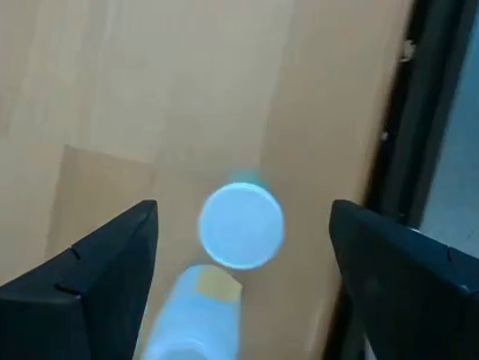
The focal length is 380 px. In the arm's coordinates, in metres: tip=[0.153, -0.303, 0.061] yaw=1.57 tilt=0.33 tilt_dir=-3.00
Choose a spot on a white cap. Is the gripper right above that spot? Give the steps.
White cap: pixel (241, 221)
Going straight down, the gripper lands at: (241, 214)
Gap right in the picture ≈ 0.000 m
Gap up in the picture ≈ -0.002 m
Picture right, in the arm's axes = (cos(yaw), sin(yaw)) = (cos(1.57), sin(1.57)) = (0.001, 1.000)
Picture up, in the arm's axes = (-sin(yaw), cos(yaw)) = (-1.000, 0.001)
Move = gap right × picture right + gap up × picture up = 0.000 × (0.001, 1.000) + (-0.002) × (-1.000, 0.001) = (0.002, 0.000) m
Target = tip + move = (0.153, -0.303) + (0.002, 0.000) = (0.155, -0.303) m
Length of the move = √(0.002² + 0.000²) = 0.002 m
Lined up (within 0.02 m)? 0.002 < 0.02, so yes
